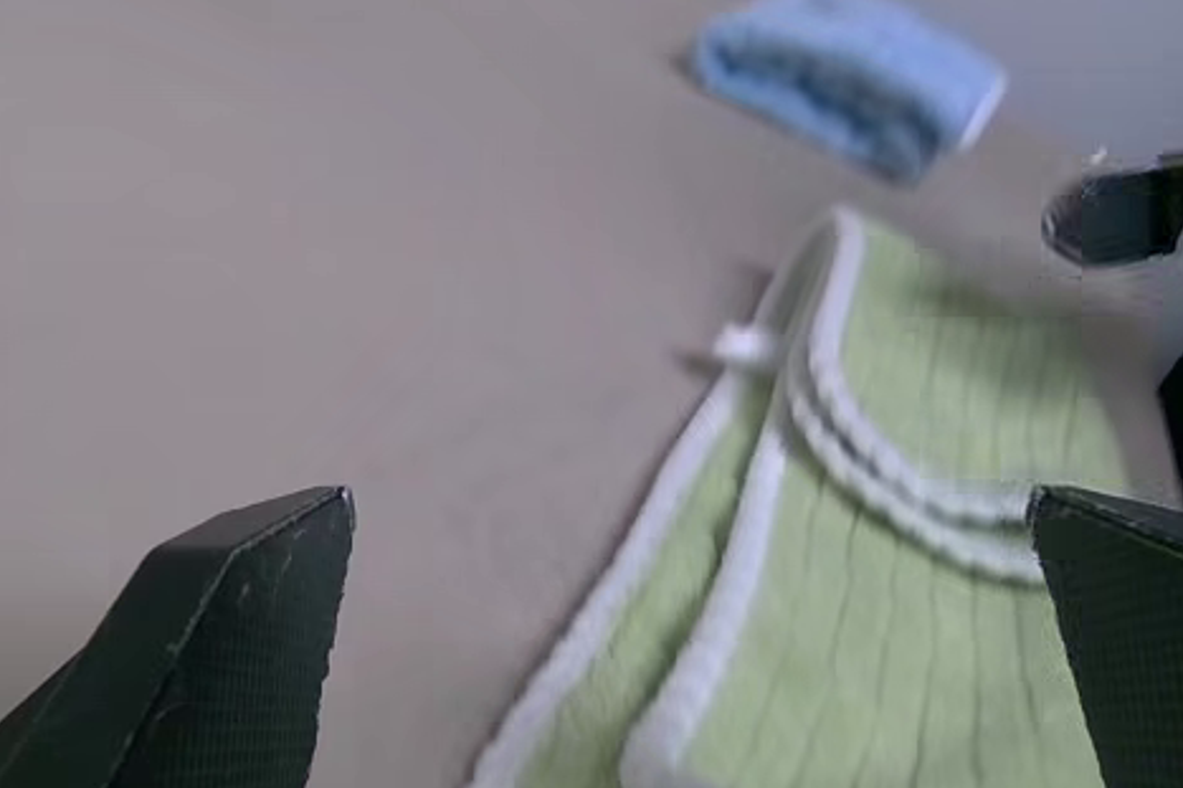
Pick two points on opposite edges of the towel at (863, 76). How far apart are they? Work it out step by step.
Actual size ≈ 14.6 cm
Edges: (733, 13), (978, 133)
Apparent size = √((978 − 733)² + (133 − 13)²) = 273 px
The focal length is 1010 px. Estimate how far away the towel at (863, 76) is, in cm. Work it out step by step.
Depth = focal length × actual size ÷ apparent size = 1010 × 14.6 ÷ 273 = 54.0 cm
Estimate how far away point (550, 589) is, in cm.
22.2
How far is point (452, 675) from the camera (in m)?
0.196
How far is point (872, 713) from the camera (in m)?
0.226
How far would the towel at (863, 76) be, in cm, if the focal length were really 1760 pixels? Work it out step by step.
Depth = focal length × actual size ÷ apparent size = 1760 × 14.6 ÷ 273 = 94.1 cm
